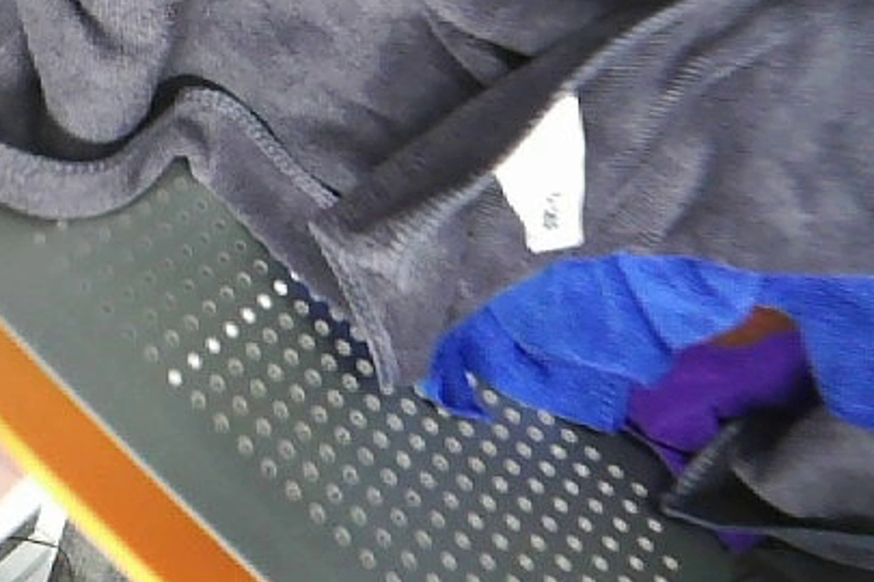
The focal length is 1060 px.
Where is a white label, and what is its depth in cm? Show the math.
Location: (547, 184)
Edges: (495, 171), (583, 173)
Size in pixels = √((583 − 495)² + (173 − 171)²) = 88 px
Actual size ≈ 2.1 cm
Distance = focal length × actual size ÷ size in pixels = 1060 × 2.1 ÷ 88 = 25.3 cm
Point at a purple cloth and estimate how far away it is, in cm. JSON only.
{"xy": [715, 389], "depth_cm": 36.2}
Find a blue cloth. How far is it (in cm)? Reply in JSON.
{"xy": [629, 324], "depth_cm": 32.9}
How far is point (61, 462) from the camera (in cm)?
29.6
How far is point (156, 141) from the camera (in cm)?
34.8
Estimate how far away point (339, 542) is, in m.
0.318
